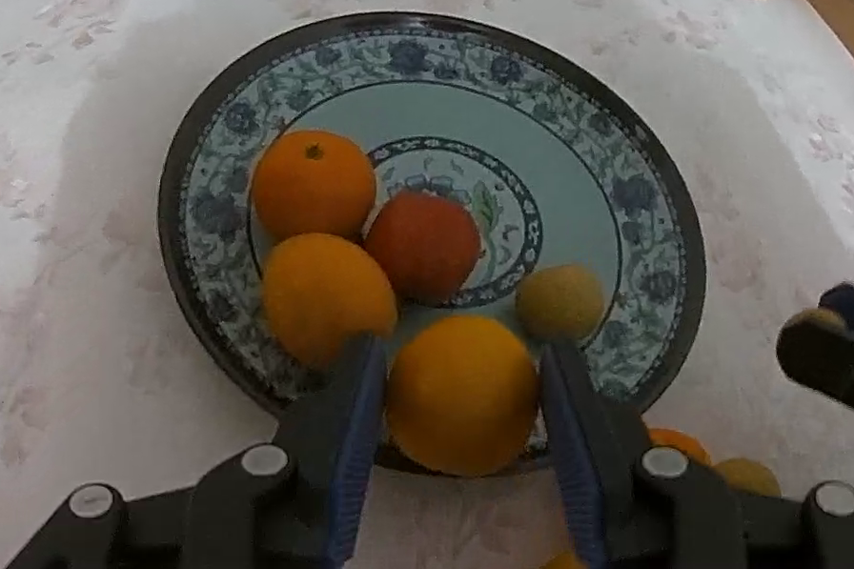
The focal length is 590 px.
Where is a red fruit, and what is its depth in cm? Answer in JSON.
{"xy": [425, 243], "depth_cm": 15.2}
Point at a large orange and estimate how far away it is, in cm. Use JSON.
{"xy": [315, 179], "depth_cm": 15.3}
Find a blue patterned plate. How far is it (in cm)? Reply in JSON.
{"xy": [462, 111], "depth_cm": 22.2}
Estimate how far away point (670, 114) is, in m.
0.259
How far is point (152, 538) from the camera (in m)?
0.064
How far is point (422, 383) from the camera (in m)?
0.111
